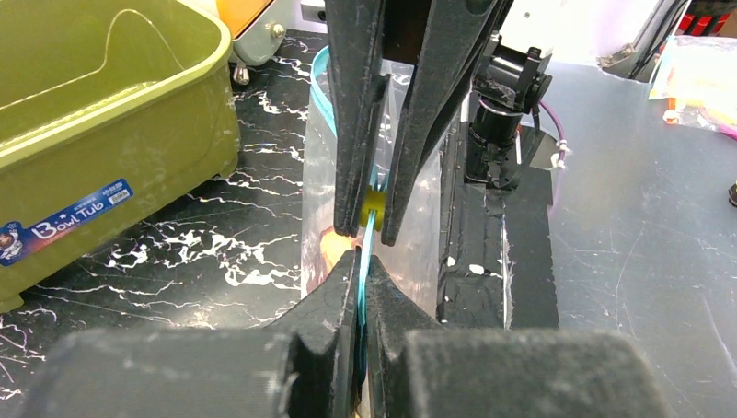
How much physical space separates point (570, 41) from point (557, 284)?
52.3 centimetres

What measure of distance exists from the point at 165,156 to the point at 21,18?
0.867 feet

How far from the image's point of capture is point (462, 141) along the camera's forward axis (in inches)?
22.01

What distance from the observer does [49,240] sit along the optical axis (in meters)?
0.359

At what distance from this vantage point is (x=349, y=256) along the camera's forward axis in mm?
136

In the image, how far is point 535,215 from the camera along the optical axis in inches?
19.32

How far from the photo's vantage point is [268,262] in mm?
432

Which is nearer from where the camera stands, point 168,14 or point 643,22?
point 168,14

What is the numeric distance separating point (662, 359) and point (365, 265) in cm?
41.4

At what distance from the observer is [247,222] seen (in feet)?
1.529

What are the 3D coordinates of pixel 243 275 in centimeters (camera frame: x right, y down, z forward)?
(-13.3, 7.1, 42.0)

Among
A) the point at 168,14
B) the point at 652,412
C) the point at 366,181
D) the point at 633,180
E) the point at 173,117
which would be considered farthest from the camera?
the point at 633,180

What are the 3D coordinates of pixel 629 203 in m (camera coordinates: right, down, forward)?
(0.341, -0.008, 0.514)

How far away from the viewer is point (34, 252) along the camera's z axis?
13.97 inches

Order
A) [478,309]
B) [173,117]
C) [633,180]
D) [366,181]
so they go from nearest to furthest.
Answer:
[366,181], [173,117], [478,309], [633,180]

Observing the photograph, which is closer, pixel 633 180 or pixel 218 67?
pixel 218 67

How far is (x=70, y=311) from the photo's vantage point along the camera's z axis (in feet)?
1.267

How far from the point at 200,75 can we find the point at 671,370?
1.737ft

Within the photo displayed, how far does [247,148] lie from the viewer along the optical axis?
54.5 cm

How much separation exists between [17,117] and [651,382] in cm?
67.5

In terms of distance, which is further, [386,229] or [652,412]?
[386,229]

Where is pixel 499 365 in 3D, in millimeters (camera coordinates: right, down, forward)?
(11, 13, 32)

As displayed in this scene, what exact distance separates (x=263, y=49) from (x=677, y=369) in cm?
66.6
